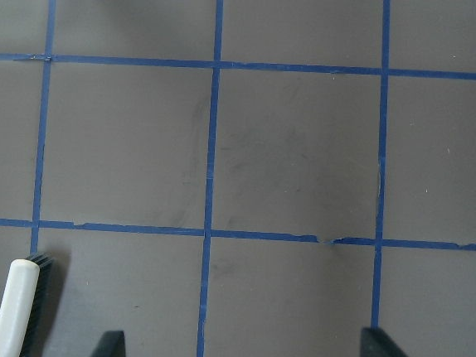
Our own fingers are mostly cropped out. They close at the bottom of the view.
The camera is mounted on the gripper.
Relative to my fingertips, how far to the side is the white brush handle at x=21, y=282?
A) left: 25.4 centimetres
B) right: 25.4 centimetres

A

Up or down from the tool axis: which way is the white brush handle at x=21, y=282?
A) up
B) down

B

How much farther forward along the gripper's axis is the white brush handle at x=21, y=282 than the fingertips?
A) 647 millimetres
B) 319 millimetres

B

